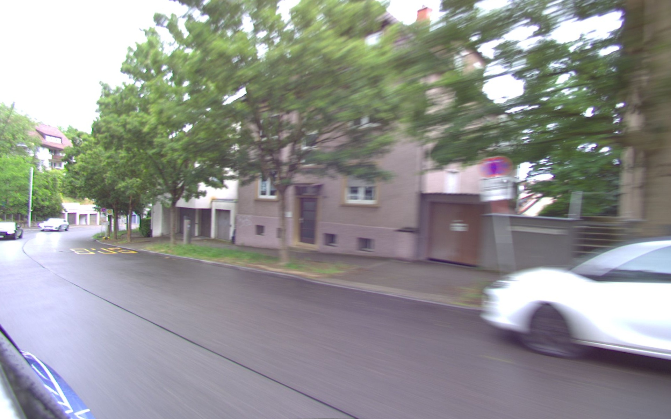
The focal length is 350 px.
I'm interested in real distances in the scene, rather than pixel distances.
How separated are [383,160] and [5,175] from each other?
59.4 metres

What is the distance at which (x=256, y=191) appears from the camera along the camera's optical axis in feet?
61.8

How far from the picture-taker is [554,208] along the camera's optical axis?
20734 millimetres

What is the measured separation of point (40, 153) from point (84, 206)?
11.8 metres

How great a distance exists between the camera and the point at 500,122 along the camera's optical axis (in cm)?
850

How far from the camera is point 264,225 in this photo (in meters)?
18.3

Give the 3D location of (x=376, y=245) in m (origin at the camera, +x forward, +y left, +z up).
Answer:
(15.09, -1.98, -1.57)

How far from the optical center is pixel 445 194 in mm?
12116

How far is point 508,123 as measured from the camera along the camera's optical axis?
27.3 feet

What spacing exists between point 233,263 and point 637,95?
1165 cm

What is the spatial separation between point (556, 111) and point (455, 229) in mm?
5606

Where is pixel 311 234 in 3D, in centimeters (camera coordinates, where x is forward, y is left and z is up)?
(1946, 106, -141)

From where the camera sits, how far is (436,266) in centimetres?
1090

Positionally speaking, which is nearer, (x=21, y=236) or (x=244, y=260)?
(x=244, y=260)

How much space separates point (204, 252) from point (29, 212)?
54223 millimetres

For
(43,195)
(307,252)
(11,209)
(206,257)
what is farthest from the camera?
(11,209)

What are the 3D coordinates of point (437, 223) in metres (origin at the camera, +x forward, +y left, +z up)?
(12.49, -3.82, -0.54)

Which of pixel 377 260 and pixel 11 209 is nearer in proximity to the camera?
pixel 377 260

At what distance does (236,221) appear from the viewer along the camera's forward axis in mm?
19988

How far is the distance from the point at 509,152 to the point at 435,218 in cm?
418

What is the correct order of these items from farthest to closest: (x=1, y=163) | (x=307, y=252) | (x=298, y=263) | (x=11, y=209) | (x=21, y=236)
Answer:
(x=11, y=209), (x=1, y=163), (x=21, y=236), (x=307, y=252), (x=298, y=263)

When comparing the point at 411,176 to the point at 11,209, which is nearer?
the point at 411,176

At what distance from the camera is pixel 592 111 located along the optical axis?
21.9 ft
